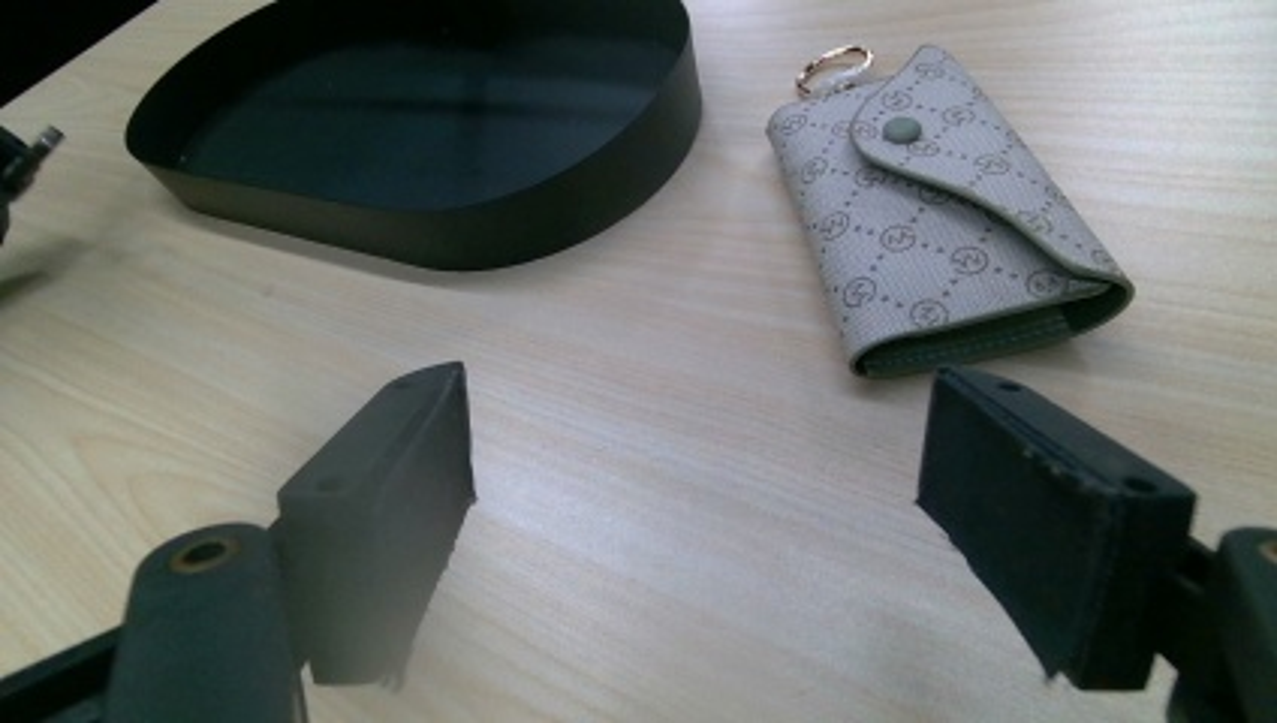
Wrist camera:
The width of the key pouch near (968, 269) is 0.061 m.
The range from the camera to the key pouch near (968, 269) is 0.159 m.
